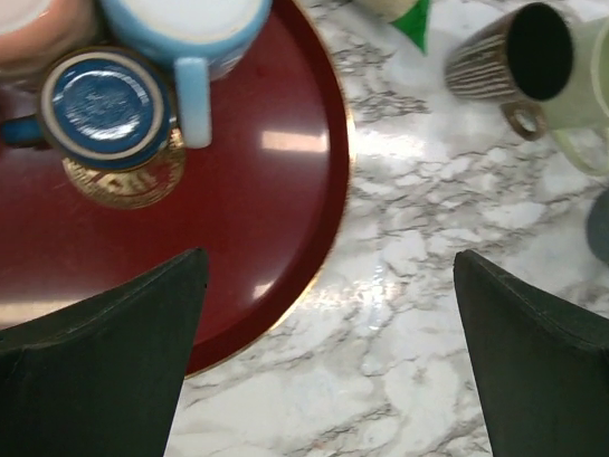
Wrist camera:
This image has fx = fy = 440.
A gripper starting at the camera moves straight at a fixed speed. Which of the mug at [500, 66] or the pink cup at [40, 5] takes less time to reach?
the pink cup
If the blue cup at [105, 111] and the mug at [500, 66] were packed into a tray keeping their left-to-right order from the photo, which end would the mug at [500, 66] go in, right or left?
right
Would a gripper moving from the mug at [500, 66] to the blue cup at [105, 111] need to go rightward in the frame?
no
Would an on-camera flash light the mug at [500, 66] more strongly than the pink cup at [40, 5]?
no
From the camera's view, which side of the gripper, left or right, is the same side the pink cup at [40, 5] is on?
left
